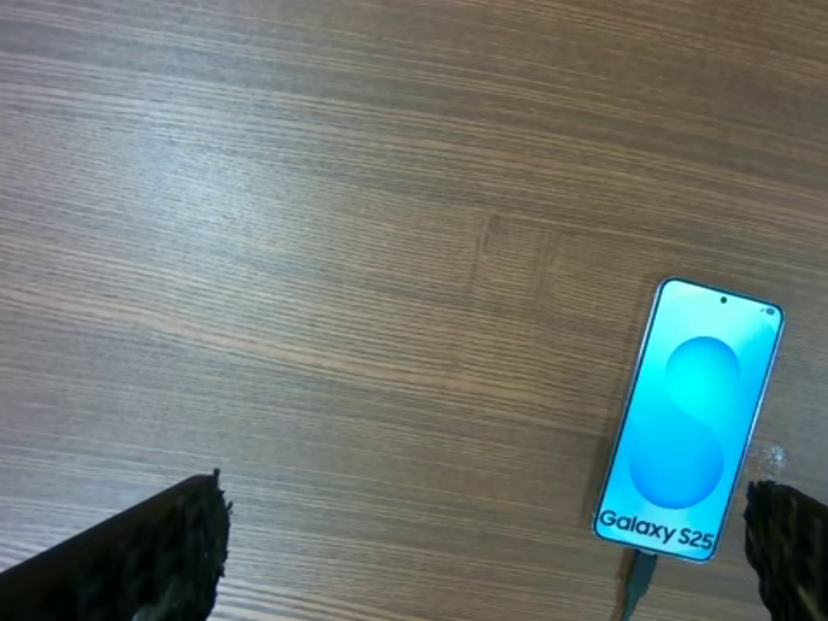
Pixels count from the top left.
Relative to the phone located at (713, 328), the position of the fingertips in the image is lower.
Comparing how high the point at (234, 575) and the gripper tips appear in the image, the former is lower.
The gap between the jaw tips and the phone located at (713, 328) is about 9.2 inches.
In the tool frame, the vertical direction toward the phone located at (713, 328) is down.
